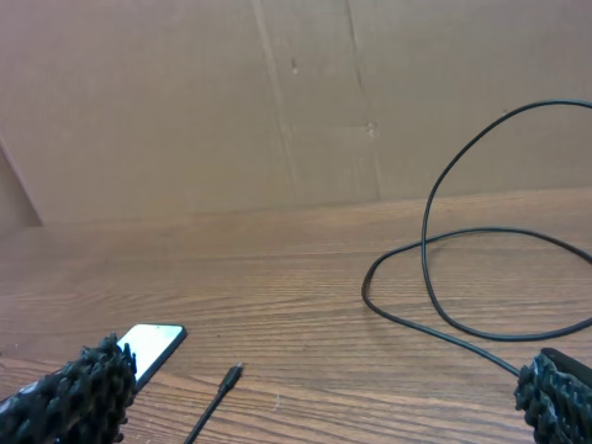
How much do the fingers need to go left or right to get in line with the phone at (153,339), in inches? left: 7.9
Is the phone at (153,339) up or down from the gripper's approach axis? down
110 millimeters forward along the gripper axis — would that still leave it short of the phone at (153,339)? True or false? True
